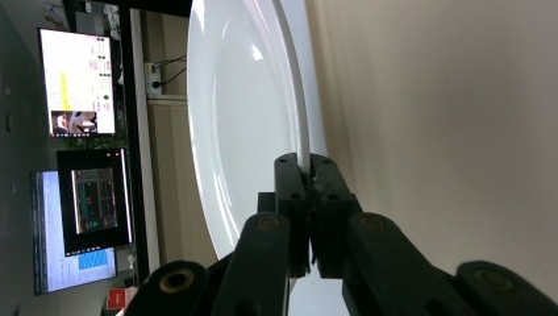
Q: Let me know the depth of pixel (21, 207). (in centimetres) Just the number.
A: 331.6
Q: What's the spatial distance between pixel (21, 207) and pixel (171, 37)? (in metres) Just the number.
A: 3.205
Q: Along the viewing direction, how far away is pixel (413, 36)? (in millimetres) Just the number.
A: 202
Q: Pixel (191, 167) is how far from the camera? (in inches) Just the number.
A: 62.8
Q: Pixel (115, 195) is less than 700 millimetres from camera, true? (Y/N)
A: N
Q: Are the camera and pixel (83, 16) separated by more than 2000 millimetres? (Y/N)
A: Y
